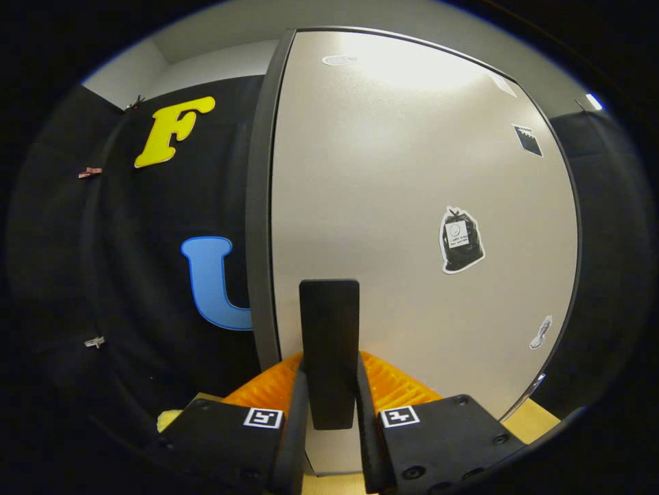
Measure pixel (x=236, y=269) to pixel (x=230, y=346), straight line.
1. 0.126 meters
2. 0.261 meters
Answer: 2. 0.261 meters
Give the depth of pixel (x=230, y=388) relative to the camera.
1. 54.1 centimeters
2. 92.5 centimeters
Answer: 1. 54.1 centimeters
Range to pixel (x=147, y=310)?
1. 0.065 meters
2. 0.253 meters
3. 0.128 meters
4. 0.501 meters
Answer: 4. 0.501 meters
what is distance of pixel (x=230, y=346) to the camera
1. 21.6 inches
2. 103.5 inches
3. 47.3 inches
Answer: 1. 21.6 inches
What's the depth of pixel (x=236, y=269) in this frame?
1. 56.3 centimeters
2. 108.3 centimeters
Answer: 1. 56.3 centimeters
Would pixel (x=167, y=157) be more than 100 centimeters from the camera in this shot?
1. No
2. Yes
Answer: 1. No
